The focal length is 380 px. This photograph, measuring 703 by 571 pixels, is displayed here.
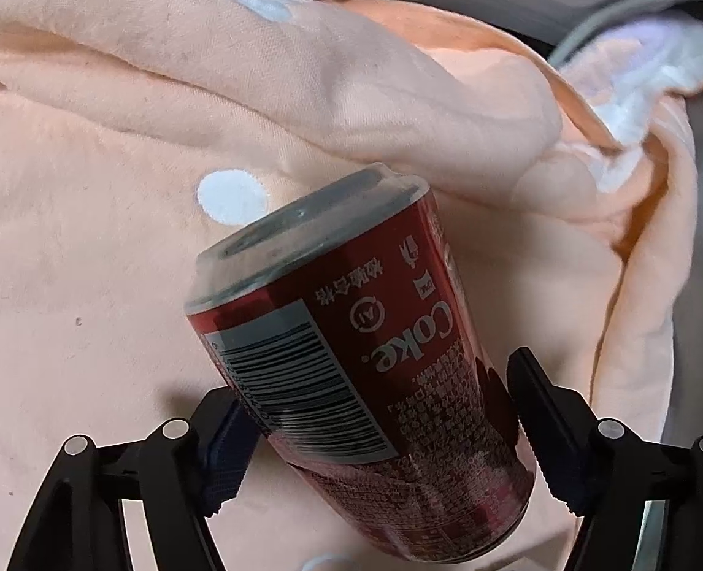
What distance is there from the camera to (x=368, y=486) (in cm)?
8.0

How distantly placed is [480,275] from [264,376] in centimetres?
10.4

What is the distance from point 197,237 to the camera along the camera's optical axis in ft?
0.38

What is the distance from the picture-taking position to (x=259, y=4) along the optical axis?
3.29 inches

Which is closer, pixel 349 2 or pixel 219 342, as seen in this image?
pixel 219 342

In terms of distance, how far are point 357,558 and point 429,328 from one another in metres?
0.13

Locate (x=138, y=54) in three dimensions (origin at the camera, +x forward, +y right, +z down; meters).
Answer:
(0.073, -0.057, -0.057)

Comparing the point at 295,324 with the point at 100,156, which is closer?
the point at 295,324

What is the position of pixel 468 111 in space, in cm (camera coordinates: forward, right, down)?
(11.9, 4.1, -6.2)

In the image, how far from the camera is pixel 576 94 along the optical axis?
0.452 feet

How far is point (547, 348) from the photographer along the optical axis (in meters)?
0.17

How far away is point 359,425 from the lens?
0.238 ft

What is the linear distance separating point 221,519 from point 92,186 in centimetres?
12.6

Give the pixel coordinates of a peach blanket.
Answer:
[54,226]

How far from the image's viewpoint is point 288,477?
5.02 inches

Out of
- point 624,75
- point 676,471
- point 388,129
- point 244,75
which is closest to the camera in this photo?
point 676,471

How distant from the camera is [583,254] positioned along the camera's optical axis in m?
0.16

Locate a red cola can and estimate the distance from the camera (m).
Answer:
(367,367), 0.069 m

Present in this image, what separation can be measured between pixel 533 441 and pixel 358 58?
121 mm
